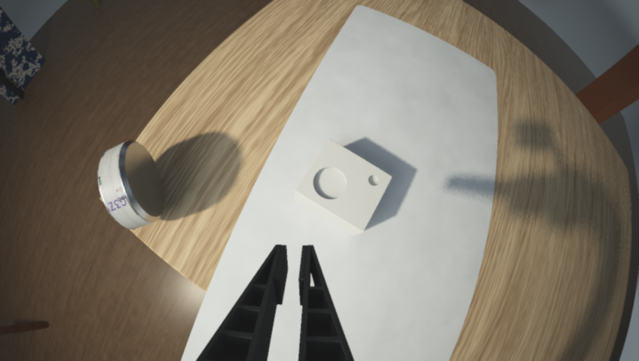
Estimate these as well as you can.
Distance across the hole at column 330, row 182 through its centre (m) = 0.031
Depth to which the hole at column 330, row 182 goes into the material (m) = 0.005
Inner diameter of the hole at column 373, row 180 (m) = 0.011
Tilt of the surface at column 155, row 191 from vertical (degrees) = 0
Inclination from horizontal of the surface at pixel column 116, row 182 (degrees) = 17
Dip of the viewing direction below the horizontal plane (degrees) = 72
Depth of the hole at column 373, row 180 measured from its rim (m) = 0.005
